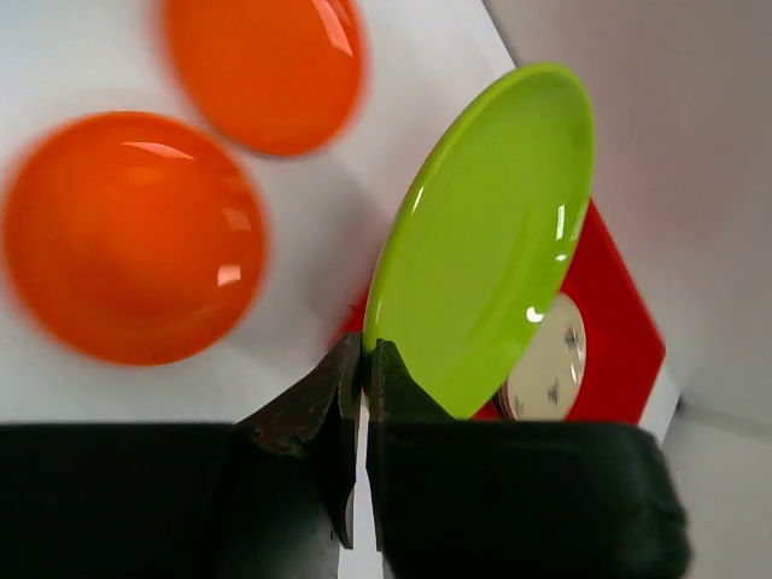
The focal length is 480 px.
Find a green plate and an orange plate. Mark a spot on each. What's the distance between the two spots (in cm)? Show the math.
Green plate: at (478, 250), depth ≈ 19.1 cm
Orange plate: at (135, 240), depth ≈ 28.1 cm
Offset across the image ≈ 18.7 cm
Depth offset = 28.1 - 19.1 = 9.0 cm
Straight-line distance = √(offset across the image² + depth offset²) = √(18.7² + 9.0²) = 20.8 cm
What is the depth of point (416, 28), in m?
0.401
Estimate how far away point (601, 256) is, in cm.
53.2
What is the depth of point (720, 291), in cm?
60.9
